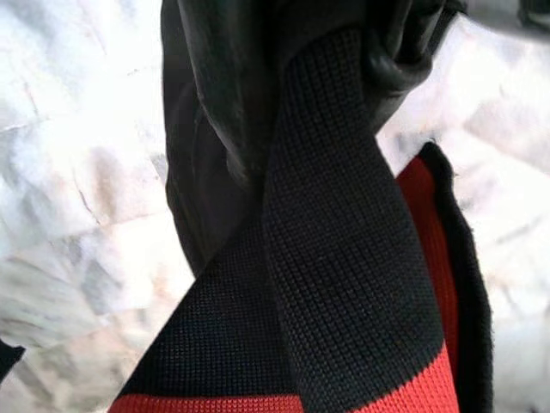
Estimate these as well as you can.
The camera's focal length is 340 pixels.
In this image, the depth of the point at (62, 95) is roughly 28 inches.
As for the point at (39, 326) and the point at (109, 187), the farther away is the point at (39, 326).
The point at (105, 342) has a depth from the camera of 40 inches.
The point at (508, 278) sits 38 inches from the camera.
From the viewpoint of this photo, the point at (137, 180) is 31 inches away.
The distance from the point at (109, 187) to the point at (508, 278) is 43 inches.
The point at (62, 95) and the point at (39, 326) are 27 inches apart.
